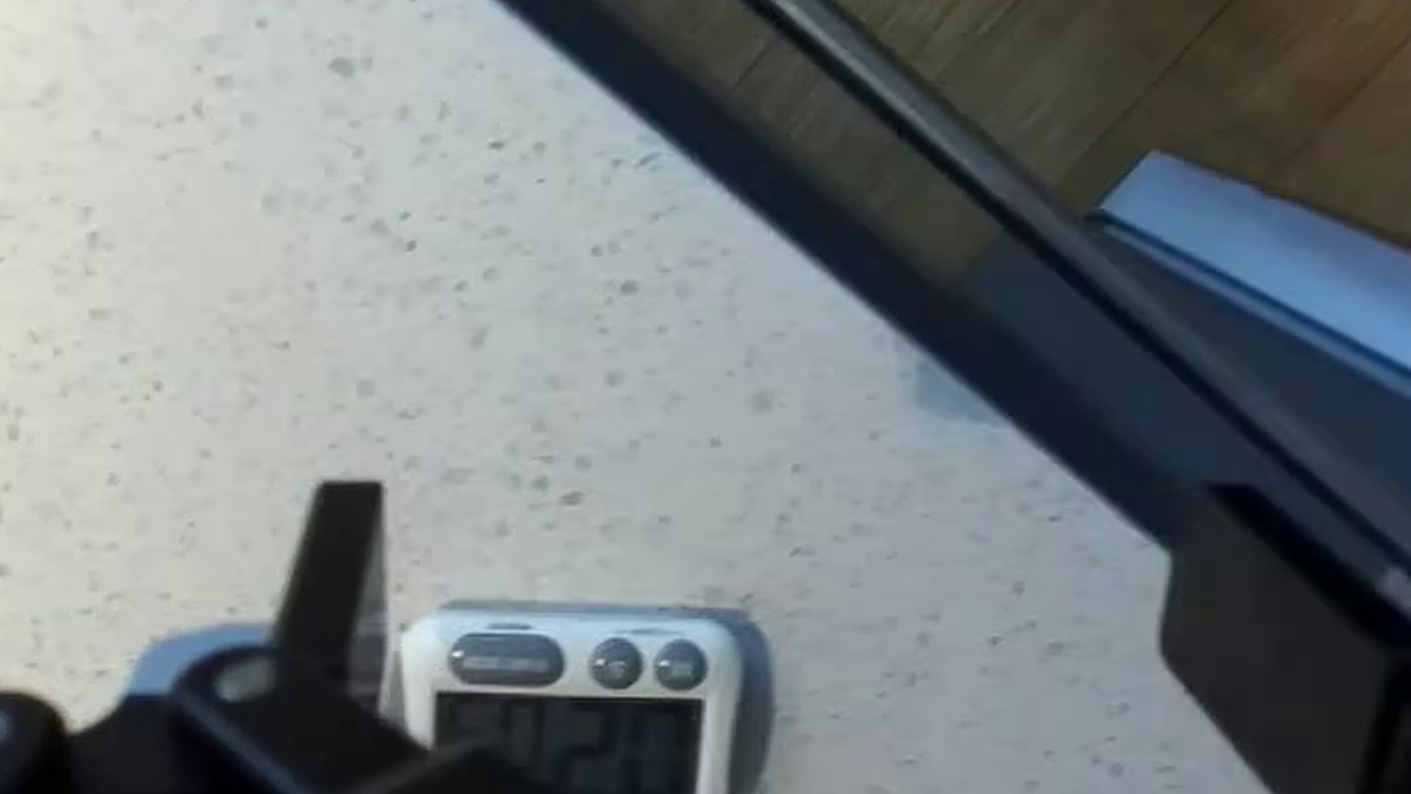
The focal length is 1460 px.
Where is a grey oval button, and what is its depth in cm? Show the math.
Location: (496, 659)
Edge pixels: (448, 659), (562, 659)
Size in pixels = 562 - 448 = 114 px
Physical size ~ 2.7 cm
Distance from the camera = focal length * physical size / size in pixels = 1460 * 2.7 / 114 = 34.6 cm
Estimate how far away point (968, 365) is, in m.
0.34
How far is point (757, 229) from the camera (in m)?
0.33
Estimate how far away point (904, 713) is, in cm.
36.3
